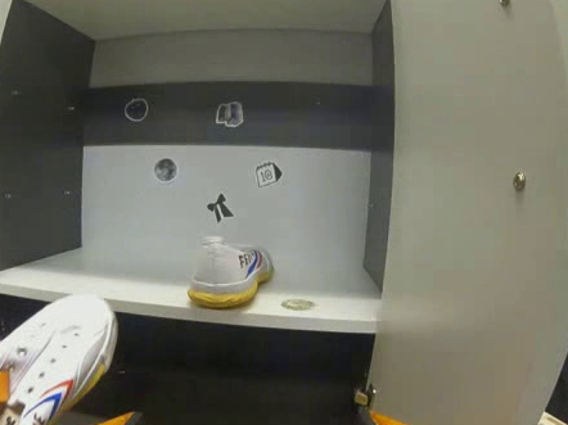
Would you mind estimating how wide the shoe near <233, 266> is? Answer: It's about 6.6 cm across.
